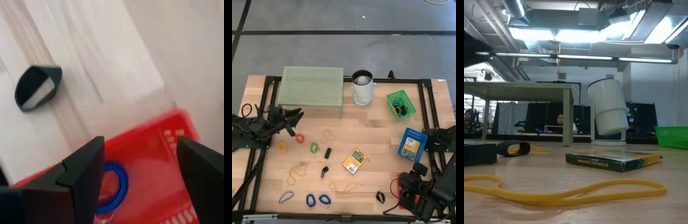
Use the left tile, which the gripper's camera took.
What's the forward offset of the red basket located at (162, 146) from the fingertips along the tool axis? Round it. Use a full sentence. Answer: Only counting the approach direction, the red basket located at (162, 146) is forward of the fingertip plane by 0.09 m.
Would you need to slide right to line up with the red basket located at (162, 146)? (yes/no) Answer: Yes.
